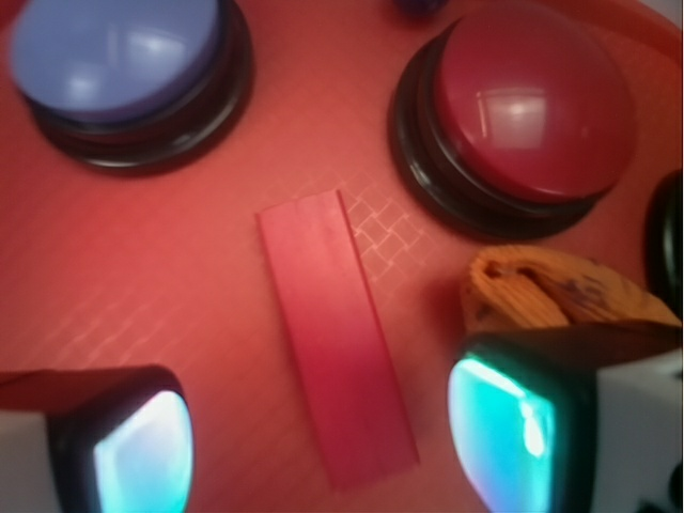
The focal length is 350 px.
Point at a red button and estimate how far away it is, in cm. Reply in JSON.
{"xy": [524, 108], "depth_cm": 10.4}
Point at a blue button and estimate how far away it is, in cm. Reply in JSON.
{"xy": [119, 65], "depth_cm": 10.0}
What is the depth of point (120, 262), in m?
0.124
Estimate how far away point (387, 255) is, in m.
0.130
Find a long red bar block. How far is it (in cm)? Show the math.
Position in the image: (335, 338)
Edges: (297, 200), (377, 480)
Apparent size = sqrt((377 - 297)^2 + (480 - 200)^2) = 291 px
True size ≈ 9.2 cm
Depth = focal length * true size / apparent size = 350 * 9.2 / 291 = 11.1 cm
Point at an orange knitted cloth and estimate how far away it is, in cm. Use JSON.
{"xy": [556, 289], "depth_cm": 8.9}
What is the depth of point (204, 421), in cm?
11.8
